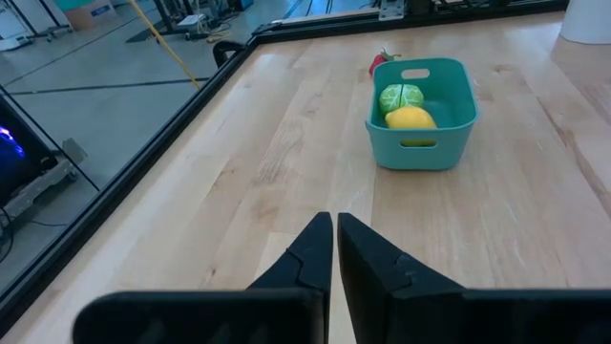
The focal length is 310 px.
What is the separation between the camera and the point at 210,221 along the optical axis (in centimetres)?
32.9

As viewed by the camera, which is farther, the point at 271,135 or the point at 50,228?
the point at 50,228

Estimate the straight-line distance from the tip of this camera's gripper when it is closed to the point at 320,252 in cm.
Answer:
3.7

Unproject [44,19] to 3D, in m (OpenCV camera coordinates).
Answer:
(-4.510, -2.655, 5.242)

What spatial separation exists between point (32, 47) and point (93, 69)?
7.833ft

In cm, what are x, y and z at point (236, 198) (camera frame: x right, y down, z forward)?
(-8.0, 2.6, 34.8)

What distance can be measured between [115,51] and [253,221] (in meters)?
5.405

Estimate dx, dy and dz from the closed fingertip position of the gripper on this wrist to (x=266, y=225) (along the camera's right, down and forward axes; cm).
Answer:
(-5.1, 3.1, 20.0)

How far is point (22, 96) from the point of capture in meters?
3.716

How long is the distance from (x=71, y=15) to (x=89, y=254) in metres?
6.806

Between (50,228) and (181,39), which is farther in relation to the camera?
(181,39)

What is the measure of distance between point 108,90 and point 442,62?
3.881 metres

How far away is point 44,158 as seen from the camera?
6.339ft

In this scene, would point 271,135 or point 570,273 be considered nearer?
point 570,273

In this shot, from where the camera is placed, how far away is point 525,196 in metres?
0.278

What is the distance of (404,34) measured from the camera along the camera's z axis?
24.32 inches

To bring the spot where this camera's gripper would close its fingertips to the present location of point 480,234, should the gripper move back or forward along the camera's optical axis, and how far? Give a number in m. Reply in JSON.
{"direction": "forward", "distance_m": 0.148}

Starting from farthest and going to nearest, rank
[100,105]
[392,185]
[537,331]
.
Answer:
[100,105], [392,185], [537,331]

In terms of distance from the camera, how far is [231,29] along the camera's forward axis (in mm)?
4208

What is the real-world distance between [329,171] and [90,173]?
2374 millimetres

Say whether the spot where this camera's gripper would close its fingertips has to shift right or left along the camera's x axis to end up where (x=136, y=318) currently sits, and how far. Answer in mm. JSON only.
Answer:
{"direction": "left", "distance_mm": 30}

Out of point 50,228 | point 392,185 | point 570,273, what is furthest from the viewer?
point 50,228

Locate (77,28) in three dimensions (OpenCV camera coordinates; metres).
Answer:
(-4.062, -2.586, 5.396)

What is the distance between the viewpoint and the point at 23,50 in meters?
5.295

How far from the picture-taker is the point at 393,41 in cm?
60.3

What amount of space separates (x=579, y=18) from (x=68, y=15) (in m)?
6.987

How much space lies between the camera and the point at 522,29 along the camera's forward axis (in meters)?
0.537
